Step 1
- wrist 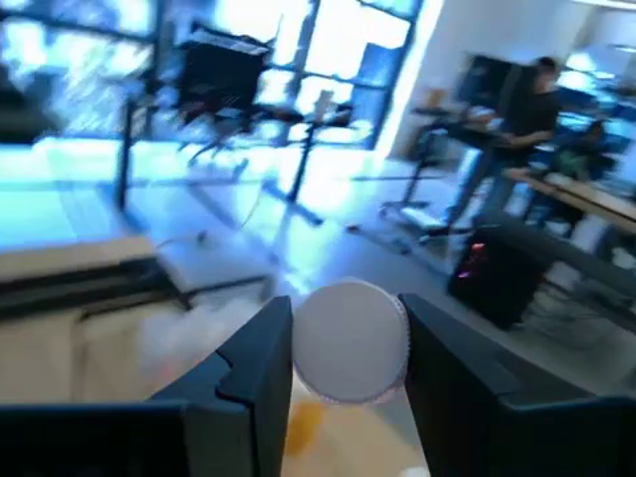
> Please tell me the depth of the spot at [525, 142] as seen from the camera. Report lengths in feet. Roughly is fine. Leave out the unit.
11
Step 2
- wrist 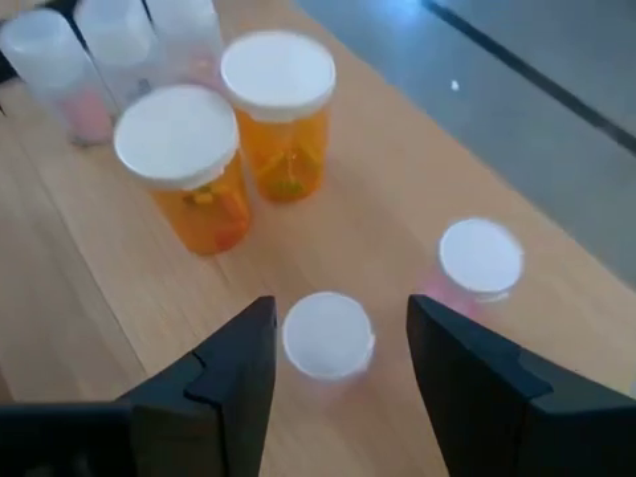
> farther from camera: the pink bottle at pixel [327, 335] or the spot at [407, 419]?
spot at [407, 419]
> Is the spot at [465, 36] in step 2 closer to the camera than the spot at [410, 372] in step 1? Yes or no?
No.
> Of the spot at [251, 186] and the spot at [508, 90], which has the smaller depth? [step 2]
spot at [251, 186]
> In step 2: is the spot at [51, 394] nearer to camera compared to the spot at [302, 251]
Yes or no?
No.
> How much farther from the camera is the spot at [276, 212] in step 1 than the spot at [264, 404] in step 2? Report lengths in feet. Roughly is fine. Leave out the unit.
10
